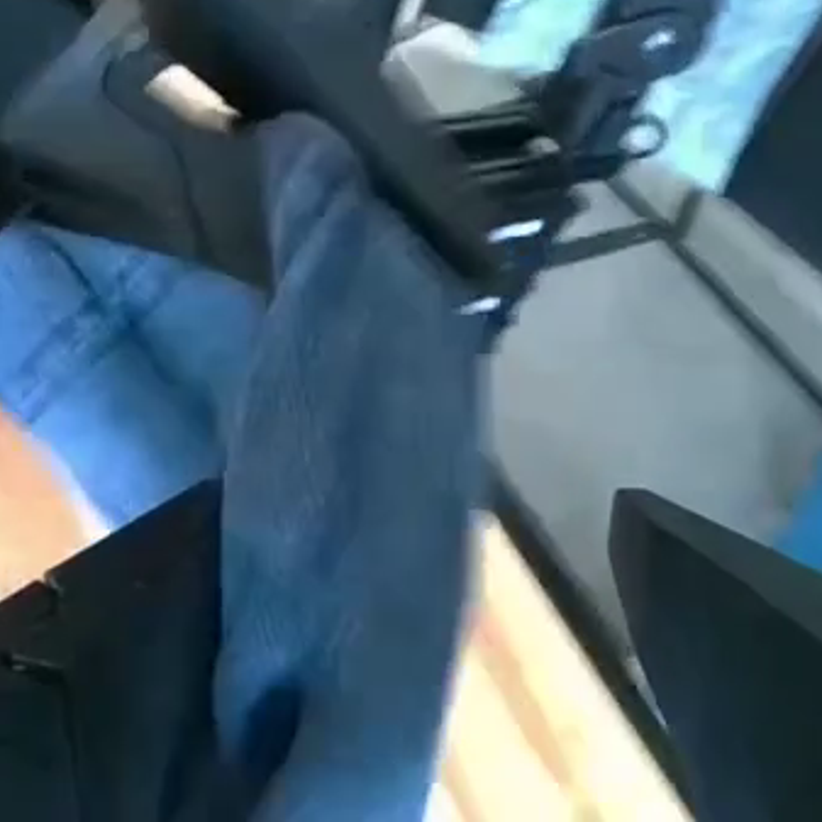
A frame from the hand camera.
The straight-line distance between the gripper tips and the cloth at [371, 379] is 2.5 cm.
